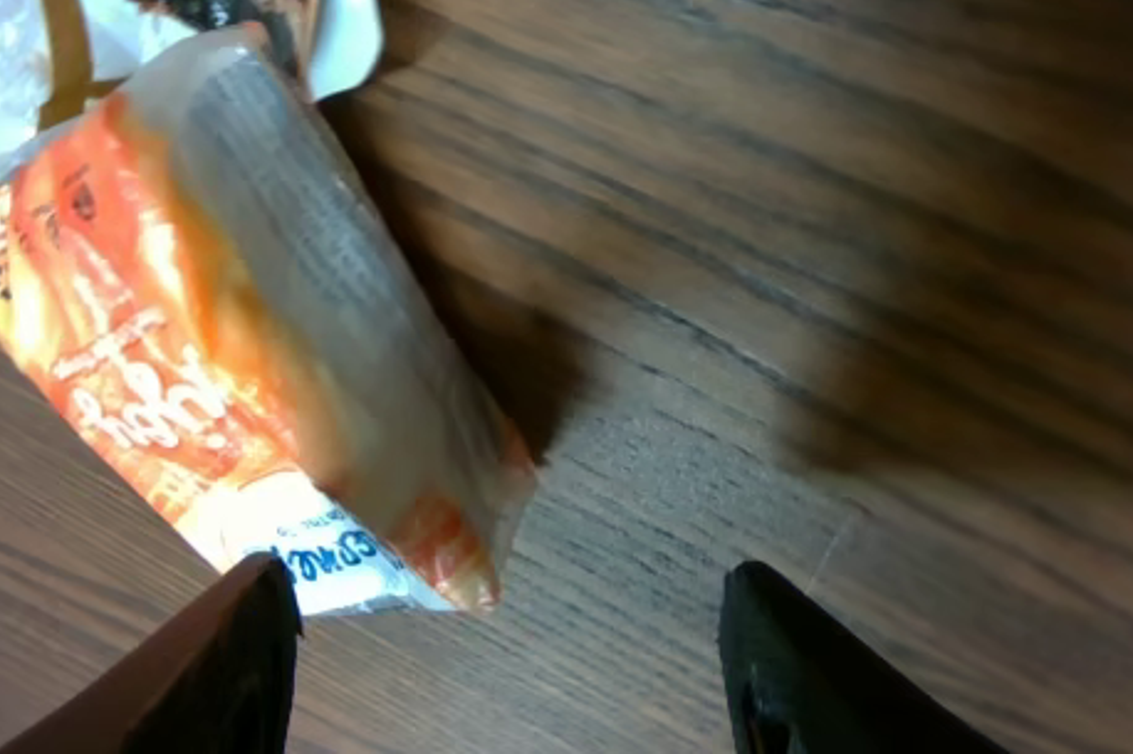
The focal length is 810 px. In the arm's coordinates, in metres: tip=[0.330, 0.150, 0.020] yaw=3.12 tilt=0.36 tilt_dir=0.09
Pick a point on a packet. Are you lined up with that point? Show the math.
Packet: at (179, 270)
Going straight down, the gripper lands at: (595, 459)
Gap right in the picture ≈ -0.036 m
Gap up in the picture ≈ 0.040 m
Picture right, in the arm's axes = (cos(yaw), sin(yaw)) = (cos(3.12), sin(3.12)) = (-1.000, 0.022)
Picture up, in the arm's axes = (-sin(yaw), cos(yaw)) = (-0.022, -1.000)
Move = gap right · picture right + gap up · picture up = -0.036 · (-1.000, 0.022) + 0.040 · (-0.022, -1.000) = (0.035, -0.041) m
Target = tip + move = (0.330, 0.150) + (0.035, -0.041) = (0.365, 0.109) m
Length of the move = √(0.035² + (-0.041)²) = 0.054 m
Lined up (within 0.02 m)? 0.054 ≥ 0.02, so no
